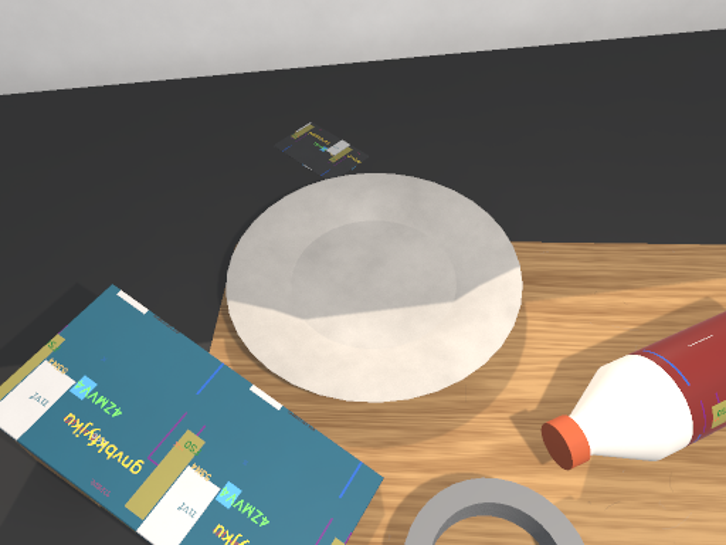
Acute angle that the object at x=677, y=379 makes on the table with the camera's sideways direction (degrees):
24
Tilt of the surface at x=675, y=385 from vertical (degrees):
79
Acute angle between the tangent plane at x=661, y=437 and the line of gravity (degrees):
28
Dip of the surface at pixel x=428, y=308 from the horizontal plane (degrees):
0
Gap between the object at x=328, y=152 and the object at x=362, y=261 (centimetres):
2.1
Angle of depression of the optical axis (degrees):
50
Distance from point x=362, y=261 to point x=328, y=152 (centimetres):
15.5
